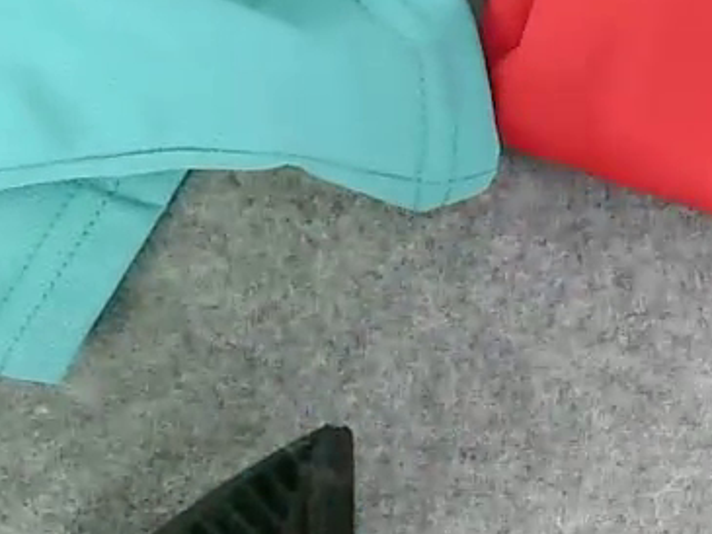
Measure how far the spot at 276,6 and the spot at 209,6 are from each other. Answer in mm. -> 13 millimetres or so.
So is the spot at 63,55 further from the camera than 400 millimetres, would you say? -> No.
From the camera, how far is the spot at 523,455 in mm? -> 215 millimetres or so.
